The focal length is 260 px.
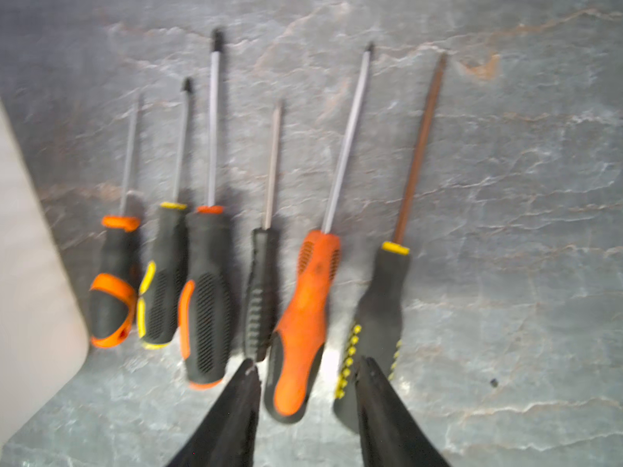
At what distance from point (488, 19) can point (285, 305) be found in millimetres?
182

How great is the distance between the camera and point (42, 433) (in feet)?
0.683

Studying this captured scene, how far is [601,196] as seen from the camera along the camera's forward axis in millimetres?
134

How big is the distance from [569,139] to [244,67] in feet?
0.587

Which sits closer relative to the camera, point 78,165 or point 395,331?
point 395,331

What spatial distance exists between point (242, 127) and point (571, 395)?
23.0 cm

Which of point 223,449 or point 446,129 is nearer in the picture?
point 223,449

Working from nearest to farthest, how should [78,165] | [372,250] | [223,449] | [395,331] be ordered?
1. [223,449]
2. [395,331]
3. [372,250]
4. [78,165]

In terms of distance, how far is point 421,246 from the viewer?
0.150m

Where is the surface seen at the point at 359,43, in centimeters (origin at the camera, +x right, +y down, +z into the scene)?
(2.6, -9.9, 14.5)

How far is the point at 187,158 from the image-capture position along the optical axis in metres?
0.167

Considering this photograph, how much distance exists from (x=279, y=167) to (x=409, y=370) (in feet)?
0.447

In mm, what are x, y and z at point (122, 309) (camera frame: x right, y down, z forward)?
(-121, 45, 165)

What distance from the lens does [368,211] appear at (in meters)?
0.153

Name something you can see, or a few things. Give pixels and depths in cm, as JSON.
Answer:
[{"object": "orange-handled screwdriver", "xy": [306, 292], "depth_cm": 14.1}]

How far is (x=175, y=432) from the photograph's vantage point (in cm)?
18.8

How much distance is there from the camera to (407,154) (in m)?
0.146

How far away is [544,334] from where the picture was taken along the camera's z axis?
0.472 feet
